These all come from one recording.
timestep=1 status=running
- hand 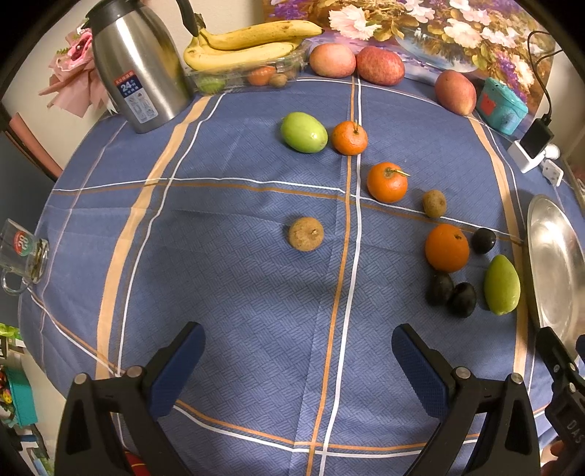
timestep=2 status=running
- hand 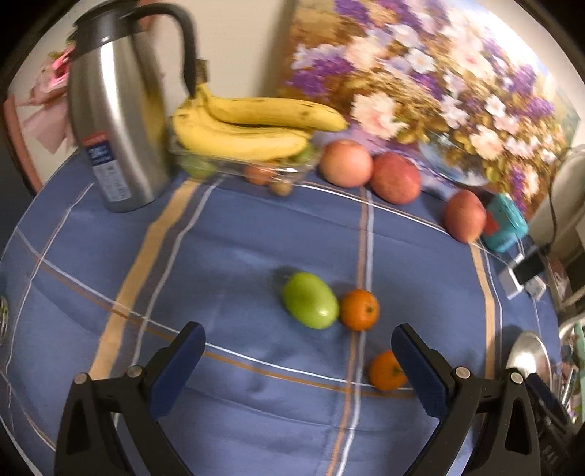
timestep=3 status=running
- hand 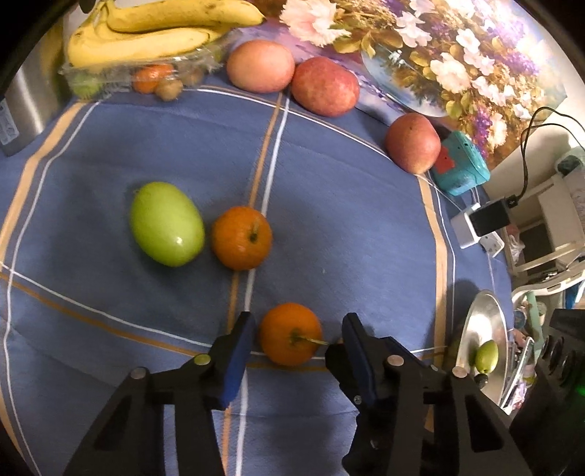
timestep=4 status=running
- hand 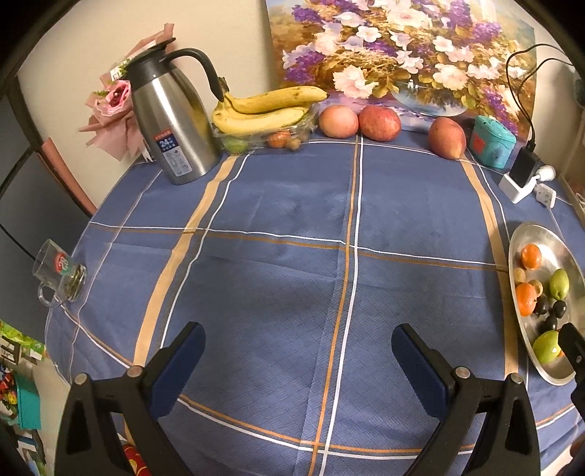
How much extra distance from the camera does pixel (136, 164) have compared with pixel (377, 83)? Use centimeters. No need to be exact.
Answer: 18 cm
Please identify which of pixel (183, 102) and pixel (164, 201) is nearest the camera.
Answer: pixel (183, 102)
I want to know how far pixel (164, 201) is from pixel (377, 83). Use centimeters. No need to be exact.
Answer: 47 cm
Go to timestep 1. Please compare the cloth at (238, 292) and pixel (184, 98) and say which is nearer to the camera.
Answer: the cloth at (238, 292)
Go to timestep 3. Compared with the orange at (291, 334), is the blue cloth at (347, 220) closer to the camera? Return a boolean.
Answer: false
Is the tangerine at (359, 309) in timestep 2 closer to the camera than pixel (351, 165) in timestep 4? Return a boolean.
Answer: true
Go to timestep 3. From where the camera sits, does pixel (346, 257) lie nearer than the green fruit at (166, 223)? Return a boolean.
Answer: false
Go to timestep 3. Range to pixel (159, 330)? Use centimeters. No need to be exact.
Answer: 11 cm
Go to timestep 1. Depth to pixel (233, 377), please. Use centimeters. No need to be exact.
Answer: 15 cm
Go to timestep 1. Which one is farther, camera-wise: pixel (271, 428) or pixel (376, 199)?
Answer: pixel (376, 199)
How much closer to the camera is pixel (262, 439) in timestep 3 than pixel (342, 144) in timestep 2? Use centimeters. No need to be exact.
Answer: 16 cm
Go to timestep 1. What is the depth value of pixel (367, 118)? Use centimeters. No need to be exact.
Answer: 23 cm
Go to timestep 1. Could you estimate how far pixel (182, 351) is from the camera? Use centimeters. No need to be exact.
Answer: 8 cm
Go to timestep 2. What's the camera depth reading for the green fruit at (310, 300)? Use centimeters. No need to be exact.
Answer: 17 cm
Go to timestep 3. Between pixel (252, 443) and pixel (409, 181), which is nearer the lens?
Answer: pixel (252, 443)
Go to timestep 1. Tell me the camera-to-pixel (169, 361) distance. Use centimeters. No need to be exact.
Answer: 7 cm
